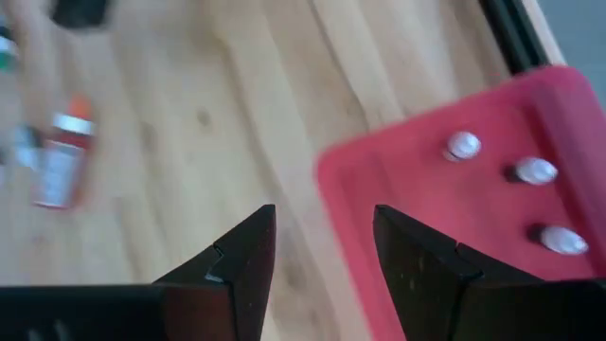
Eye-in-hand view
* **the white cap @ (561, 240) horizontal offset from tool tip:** Right by 17 cm
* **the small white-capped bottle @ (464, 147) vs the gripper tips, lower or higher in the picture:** Higher
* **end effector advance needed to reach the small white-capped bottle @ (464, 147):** 12 cm
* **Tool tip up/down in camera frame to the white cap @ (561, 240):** Down
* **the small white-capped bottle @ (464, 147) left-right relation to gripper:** Right
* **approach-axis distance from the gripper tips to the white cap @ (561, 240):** 9 cm
